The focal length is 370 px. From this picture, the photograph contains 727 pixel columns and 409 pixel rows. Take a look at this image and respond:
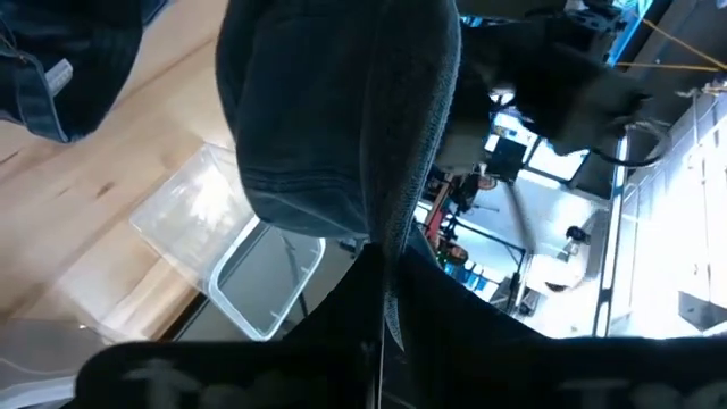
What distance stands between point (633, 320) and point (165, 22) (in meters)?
3.183

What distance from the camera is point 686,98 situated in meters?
3.824

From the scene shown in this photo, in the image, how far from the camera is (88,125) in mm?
266

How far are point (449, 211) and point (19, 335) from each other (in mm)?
3846

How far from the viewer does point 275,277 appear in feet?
2.033

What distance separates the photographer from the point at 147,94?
1.278 ft

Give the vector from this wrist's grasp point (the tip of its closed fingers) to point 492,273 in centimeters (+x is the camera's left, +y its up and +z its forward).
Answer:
(-148.1, -76.9, 413.2)

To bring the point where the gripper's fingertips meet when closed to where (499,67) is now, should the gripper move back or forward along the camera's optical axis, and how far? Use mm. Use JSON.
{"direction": "forward", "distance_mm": 168}

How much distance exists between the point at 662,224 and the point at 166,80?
3600 mm

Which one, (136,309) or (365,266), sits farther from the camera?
(136,309)

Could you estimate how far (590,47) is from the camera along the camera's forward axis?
0.917 ft

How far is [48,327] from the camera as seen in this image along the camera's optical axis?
1.274 ft

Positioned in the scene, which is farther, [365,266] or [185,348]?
[365,266]

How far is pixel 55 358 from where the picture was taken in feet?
1.114

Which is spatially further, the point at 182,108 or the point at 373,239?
the point at 182,108

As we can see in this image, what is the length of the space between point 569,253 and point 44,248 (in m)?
4.554

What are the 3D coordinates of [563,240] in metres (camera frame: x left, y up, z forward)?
(-2.246, -0.398, 4.103)

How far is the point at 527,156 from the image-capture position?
4079mm

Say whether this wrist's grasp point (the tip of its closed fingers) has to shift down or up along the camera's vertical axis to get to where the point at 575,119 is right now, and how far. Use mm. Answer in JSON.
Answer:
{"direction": "up", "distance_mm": 74}

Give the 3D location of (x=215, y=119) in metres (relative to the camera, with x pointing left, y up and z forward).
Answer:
(0.197, 0.113, 0.495)

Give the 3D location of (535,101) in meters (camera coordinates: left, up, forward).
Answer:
(-0.121, 0.072, 0.258)

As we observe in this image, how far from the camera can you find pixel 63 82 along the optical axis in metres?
0.275

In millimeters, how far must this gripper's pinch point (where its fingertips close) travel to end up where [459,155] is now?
175

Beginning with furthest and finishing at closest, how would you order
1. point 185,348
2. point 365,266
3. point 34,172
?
point 34,172 → point 365,266 → point 185,348

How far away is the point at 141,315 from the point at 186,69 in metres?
0.336

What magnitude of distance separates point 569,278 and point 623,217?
3.153ft

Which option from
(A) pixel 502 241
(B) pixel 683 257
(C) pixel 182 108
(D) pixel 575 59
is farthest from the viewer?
(A) pixel 502 241
